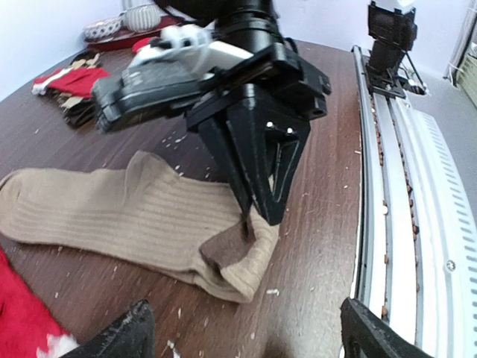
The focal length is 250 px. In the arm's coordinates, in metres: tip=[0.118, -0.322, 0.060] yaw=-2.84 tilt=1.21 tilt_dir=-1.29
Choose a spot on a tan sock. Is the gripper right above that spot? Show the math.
Tan sock: pixel (150, 216)
Where the gripper would land: (245, 336)
Gap right in the picture ≈ -0.074 m
Gap up in the picture ≈ 0.084 m
Picture right, in the arm's axes = (cos(yaw), sin(yaw)) = (cos(-2.84), sin(-2.84)) = (-0.955, -0.297)
Picture up, in the arm's axes = (-sin(yaw), cos(yaw)) = (0.297, -0.955)
Move = gap right · picture right + gap up · picture up = -0.074 · (-0.955, -0.297) + 0.084 · (0.297, -0.955) = (0.096, -0.058) m
Target = tip + move = (0.118, -0.322) + (0.096, -0.058) = (0.214, -0.380) m
Length of the move = √(0.096² + (-0.058)²) = 0.112 m
Lined up (within 0.02 m)? 0.112 ≥ 0.02, so no
